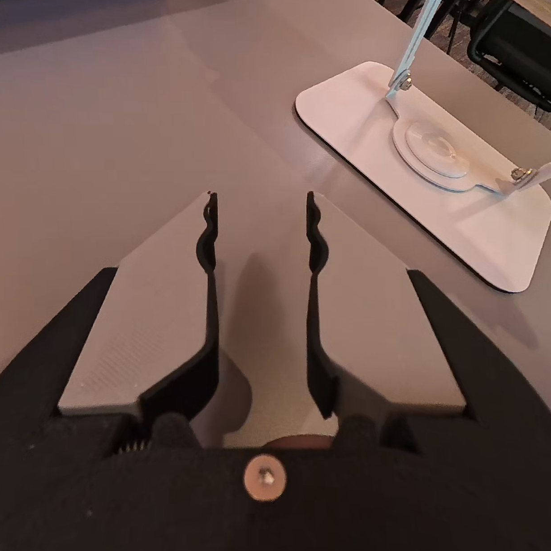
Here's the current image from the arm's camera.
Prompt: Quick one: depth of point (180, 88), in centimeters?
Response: 24.2 centimeters.

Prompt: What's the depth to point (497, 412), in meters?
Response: 0.067 meters.

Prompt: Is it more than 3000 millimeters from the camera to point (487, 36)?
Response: No.

